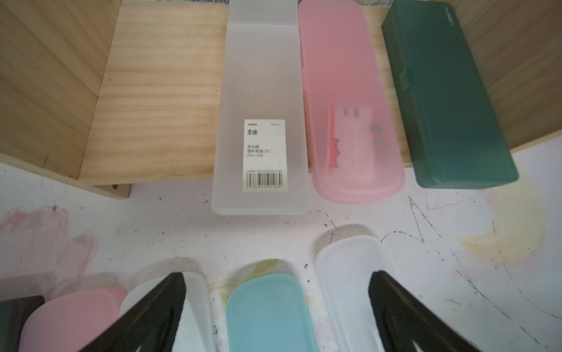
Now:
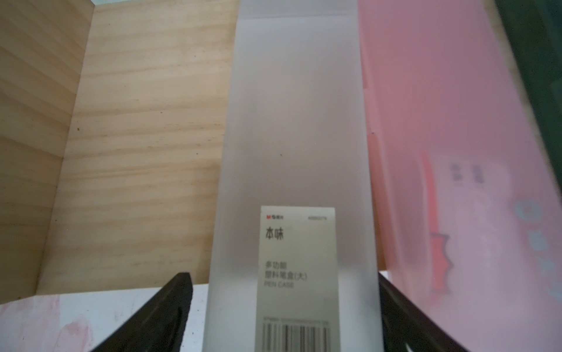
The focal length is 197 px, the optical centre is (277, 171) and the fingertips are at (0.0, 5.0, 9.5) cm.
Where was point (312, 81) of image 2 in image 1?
[273, 59]
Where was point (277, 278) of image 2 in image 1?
[254, 152]
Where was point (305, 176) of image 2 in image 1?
[269, 105]
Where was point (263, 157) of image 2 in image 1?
[244, 95]
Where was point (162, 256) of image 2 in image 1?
[172, 158]
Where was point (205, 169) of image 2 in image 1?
[203, 109]
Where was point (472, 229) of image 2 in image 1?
[350, 137]
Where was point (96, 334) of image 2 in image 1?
[100, 243]
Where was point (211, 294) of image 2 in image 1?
[216, 161]
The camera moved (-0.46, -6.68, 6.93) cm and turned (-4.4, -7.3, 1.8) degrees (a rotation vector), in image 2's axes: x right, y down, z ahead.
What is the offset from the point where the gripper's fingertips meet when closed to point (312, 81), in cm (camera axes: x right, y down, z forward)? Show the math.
In image 1: (273, 59)
Lens distortion: small, but non-square pixels can throw off triangulation
Estimated depth ≈ 10.5 cm
Right of the camera ≈ 1.9 cm
Down from the camera ≈ -4.5 cm
From the fingertips = (right, down, depth) - fingertips = (1.9, -4.5, 10.5) - (0.0, 5.0, 9.5) = (1.9, -9.5, 1.0) cm
If I closed now, would that point be between the fingertips? no
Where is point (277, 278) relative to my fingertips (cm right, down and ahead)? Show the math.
In image 1: (254, 152)
Lens distortion: small
Without the rotation = (254, 152) rotated by (4.4, 7.3, -1.8) degrees = (278, 137)
Disparity in y = 137 - 278 = -141 px
Pixels from centre = 137 - 171 = -34 px
Depth = (focal length * move down - pixels from centre * move ahead) / disparity = (197 * (-6.68) - (-34) * 6.93) / (-141) = (-1315.96 - (-235.62)) / (-141) = -1080.34 / (-141) = 7.7 cm
Right of the camera ≈ 0.0 cm
Down from the camera ≈ 3.9 cm
From the fingertips = (right, down, depth) - fingertips = (0.0, 3.9, 7.7) - (0.0, 5.0, 9.5) = (0.0, -1.1, -1.8) cm
If I closed now, would that point be between the fingertips? no
